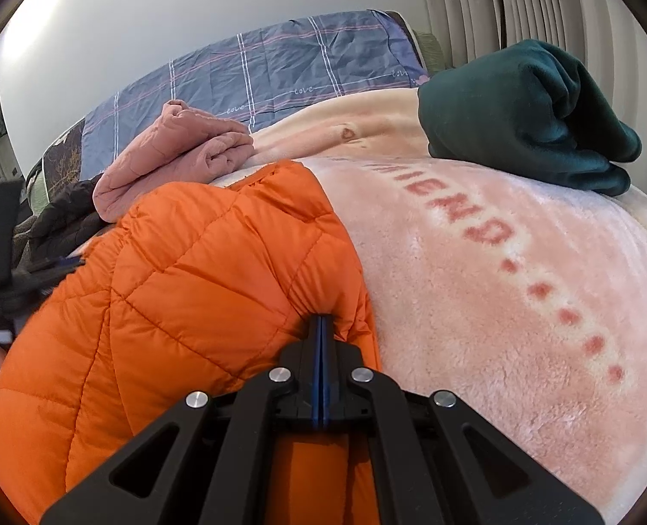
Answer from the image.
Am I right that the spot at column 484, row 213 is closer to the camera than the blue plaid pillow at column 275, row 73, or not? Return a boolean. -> true
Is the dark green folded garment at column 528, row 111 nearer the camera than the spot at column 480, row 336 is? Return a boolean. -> false
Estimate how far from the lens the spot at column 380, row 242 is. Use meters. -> approx. 0.157m
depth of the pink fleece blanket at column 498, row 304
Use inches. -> approx. 4.1in
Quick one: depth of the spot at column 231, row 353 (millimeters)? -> approx. 91mm
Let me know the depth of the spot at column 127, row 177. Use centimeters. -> approx. 29.2cm
